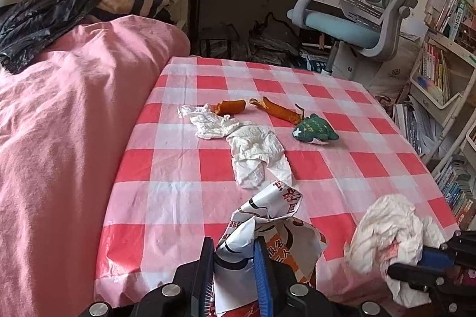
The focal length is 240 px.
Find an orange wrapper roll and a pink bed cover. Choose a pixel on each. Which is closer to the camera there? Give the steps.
Orange wrapper roll: pixel (231, 107), depth ≈ 34.7 cm
Pink bed cover: pixel (60, 146), depth ≈ 21.9 cm
Comparison: 21.9 < 34.7
Closer to the camera: pink bed cover
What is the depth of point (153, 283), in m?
0.175
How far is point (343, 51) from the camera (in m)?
1.075
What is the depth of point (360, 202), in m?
0.267
